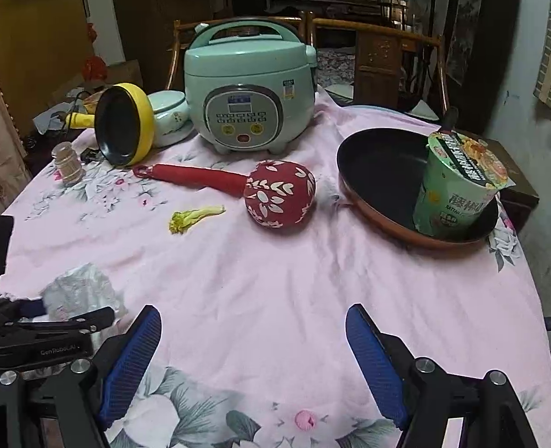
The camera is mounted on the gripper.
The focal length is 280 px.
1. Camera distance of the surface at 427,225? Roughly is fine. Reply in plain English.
It's about 0.32 m away.
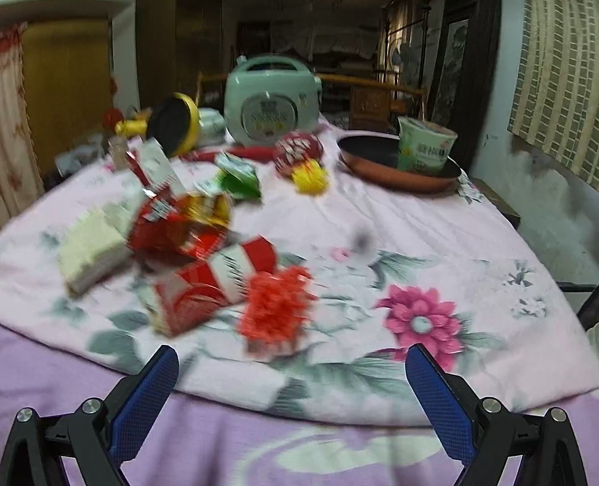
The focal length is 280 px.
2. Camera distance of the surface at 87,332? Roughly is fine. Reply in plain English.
It's about 0.18 m away.
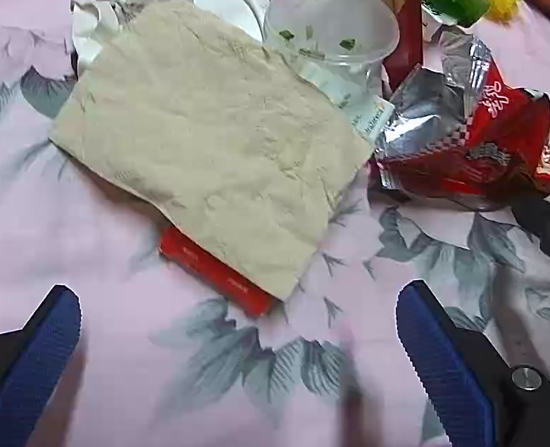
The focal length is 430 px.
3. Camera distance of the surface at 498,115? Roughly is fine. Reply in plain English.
It's about 0.15 m away.
